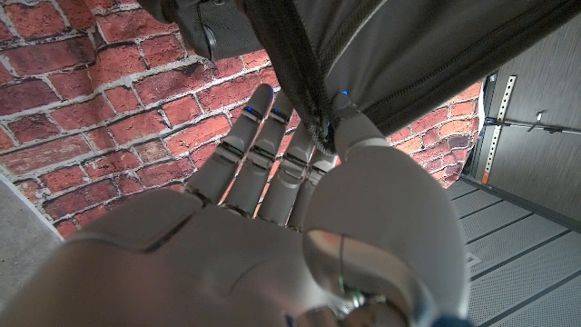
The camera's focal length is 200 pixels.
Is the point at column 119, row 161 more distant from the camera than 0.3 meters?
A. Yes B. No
A.
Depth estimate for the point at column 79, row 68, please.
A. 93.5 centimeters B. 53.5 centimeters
B.
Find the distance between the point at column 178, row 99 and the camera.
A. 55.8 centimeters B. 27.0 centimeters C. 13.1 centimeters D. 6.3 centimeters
A.
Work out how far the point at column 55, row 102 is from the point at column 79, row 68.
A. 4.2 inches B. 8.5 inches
A.
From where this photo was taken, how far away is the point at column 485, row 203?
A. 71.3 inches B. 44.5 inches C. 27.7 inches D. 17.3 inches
A.
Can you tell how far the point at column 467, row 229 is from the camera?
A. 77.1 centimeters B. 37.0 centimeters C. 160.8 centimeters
C.
